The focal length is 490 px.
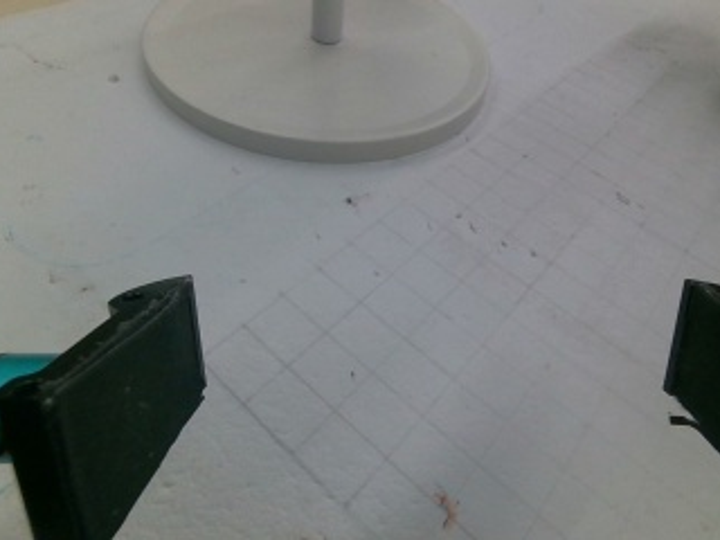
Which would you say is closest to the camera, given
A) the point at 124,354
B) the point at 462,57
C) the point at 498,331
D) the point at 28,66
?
the point at 124,354

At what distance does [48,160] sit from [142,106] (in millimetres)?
57

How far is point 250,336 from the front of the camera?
183mm

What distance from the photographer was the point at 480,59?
317mm

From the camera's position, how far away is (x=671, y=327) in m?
0.206

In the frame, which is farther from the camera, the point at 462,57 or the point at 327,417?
the point at 462,57

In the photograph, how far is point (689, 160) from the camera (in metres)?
0.291

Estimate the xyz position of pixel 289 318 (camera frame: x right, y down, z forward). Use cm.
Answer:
(-2.7, 1.9, 18.9)

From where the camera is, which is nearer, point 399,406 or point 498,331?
point 399,406

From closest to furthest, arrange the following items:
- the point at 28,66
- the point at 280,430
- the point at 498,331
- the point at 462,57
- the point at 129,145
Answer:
the point at 280,430
the point at 498,331
the point at 129,145
the point at 28,66
the point at 462,57

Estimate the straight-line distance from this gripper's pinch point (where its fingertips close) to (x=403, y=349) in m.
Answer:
0.076

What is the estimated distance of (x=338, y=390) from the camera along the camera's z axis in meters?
0.172

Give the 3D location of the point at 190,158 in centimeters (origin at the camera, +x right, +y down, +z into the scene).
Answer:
(-8.2, -5.4, 24.2)

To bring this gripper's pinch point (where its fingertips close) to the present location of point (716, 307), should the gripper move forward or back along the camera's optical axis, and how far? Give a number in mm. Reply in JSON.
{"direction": "back", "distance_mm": 32}

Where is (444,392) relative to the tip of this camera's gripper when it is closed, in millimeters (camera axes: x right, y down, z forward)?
(15, 37, 63)

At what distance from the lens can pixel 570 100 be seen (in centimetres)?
32.1

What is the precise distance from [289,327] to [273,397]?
1.13 inches

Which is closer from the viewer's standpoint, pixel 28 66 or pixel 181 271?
pixel 181 271

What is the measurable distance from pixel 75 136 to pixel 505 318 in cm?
22.1

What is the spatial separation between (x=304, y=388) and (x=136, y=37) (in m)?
0.259

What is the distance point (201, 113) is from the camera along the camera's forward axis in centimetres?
25.1

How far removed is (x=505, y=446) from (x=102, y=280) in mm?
162

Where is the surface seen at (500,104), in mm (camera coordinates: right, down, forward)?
(90, -106, 307)

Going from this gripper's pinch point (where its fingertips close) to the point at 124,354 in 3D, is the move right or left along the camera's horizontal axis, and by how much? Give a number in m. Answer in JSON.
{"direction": "left", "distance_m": 0.048}

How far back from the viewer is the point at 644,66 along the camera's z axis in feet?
1.218

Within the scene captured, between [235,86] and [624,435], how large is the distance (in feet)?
0.808

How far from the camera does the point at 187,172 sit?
23.6 cm
